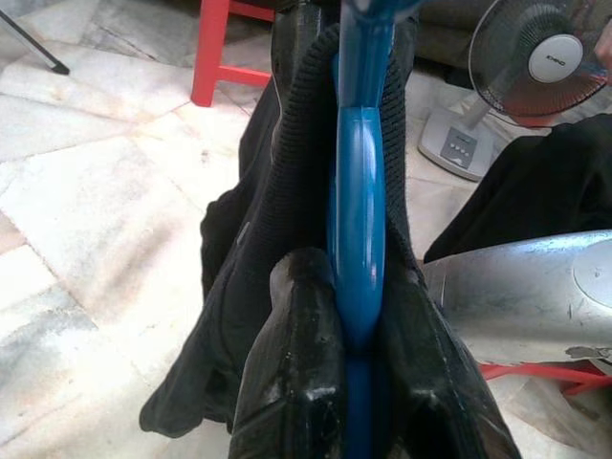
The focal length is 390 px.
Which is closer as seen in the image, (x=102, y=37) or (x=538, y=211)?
(x=538, y=211)

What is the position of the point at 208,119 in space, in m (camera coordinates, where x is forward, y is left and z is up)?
(1.079, 0.282, 0.304)

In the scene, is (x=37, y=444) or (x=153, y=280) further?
(x=153, y=280)

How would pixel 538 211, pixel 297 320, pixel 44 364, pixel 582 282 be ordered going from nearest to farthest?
pixel 297 320 → pixel 582 282 → pixel 538 211 → pixel 44 364

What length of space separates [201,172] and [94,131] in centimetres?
28.8

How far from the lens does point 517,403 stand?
91.8cm

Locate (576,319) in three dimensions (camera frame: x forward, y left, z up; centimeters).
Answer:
(26.4, -18.4, -6.4)

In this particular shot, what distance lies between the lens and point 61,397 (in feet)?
2.215

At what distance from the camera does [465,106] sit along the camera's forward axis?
1.384m

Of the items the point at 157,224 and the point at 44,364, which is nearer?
the point at 44,364

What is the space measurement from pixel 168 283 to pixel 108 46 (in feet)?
2.551

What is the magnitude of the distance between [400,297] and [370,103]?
0.117 ft

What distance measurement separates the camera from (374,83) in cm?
6.8

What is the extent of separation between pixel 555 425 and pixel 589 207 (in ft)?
2.141

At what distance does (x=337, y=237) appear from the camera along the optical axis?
0.227ft

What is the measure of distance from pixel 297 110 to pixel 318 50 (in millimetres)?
14

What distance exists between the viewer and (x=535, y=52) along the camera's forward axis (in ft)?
2.822

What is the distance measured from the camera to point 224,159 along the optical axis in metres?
1.025

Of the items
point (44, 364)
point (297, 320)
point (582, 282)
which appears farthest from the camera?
point (44, 364)

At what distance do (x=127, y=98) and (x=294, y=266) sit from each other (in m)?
1.142

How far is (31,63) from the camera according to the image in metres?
1.028

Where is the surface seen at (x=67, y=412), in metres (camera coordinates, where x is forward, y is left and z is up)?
(0.666, 0.422, -0.324)

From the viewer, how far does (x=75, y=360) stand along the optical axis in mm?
709
